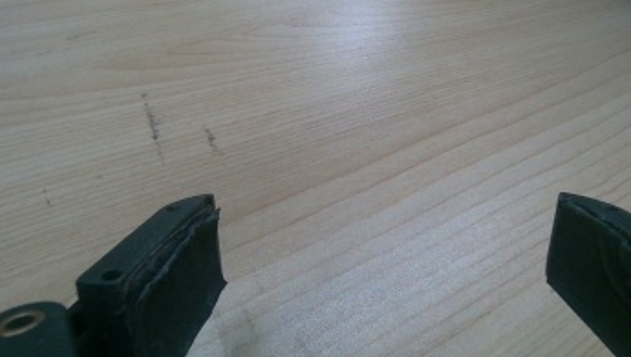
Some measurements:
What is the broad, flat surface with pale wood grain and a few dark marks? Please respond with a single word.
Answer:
Tabletop
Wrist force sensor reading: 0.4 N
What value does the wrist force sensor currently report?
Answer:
The wrist force sensor reports 0.4 N.
Which is nearer in depth, the tabletop seen at (364, 88) or the spot at (498, 22)?
Answer:
tabletop seen at (364, 88)
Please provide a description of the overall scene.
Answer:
The photo shows a light wood-grain surface with several small dark scuff marks towards the upper left. Two dark gripper fingers extend into view from the lower left and lower right. No other objects are visible on the surface between or beyond them.
How far back from the lens is the spot at (53, 96) (m)? Number only.
Answer:
0.183
Which sits further from the lens, the spot at (582, 209) or the spot at (394, 310)?
Answer:
spot at (394, 310)
The spot at (53, 96) and the spot at (88, 167): distance (m)? Number only.
Answer:
0.047
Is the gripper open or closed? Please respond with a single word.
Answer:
Open
